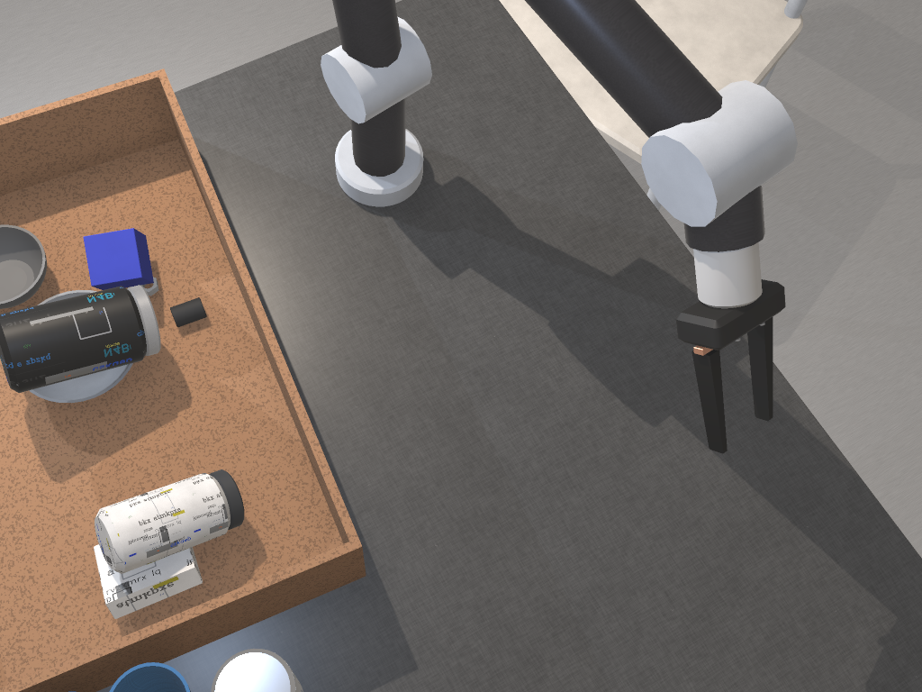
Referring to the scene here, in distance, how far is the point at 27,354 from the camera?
1034 millimetres

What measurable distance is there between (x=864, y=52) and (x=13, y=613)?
2.060 metres

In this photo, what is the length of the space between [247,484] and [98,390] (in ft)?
0.631

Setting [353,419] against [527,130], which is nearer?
[353,419]

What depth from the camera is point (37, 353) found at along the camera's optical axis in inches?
40.86

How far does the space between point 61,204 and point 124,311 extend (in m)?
0.256

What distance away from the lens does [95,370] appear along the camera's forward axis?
3.566 feet

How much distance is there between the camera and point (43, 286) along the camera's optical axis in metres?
1.205

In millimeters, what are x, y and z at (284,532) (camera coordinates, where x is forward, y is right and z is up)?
(1099, -183, -194)

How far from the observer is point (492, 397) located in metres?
1.178

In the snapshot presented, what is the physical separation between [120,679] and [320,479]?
265 millimetres

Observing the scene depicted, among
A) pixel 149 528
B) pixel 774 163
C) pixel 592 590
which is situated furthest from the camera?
pixel 592 590

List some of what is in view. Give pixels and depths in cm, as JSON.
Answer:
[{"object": "jar", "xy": [76, 337], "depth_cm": 105.4}]

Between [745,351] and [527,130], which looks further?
[527,130]

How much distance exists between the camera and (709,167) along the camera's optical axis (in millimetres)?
777

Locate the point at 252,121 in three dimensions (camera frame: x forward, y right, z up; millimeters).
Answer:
(1321, -261, 281)

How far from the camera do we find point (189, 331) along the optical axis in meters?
1.191

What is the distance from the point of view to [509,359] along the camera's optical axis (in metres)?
1.199
